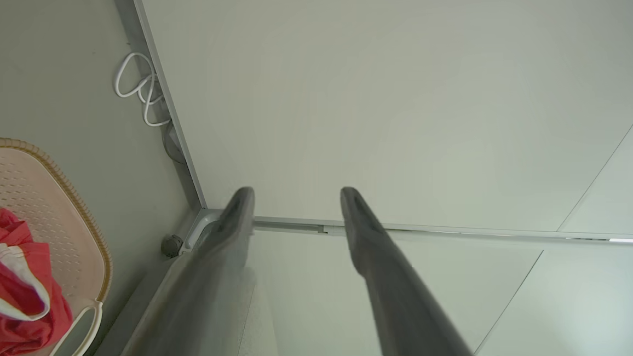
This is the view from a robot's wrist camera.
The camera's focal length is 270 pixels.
Operator: Depth of the basket located at (74, 228) from the viewer in meters? Roughly is fine.
Robot: From where the picture was taken, the basket located at (74, 228) is about 0.38 metres away.
Operator: Report the depth value at the spot at pixel (566, 102). Use meters. Roughly is fine.
Robot: The spot at pixel (566, 102) sits 0.63 metres from the camera.
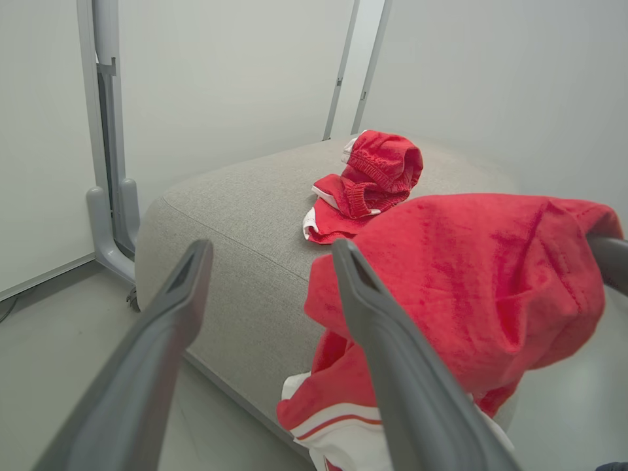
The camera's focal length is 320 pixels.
Operator: Depth of the spot at pixel (468, 76) from the viewer in meters? Roughly is fine.
Robot: From where the picture was taken, the spot at pixel (468, 76) is about 1.16 metres away.
Operator: Report the depth value at the held garment located at (485, 274). Use meters. Roughly is fine.
Robot: The held garment located at (485, 274) sits 0.14 metres from the camera.
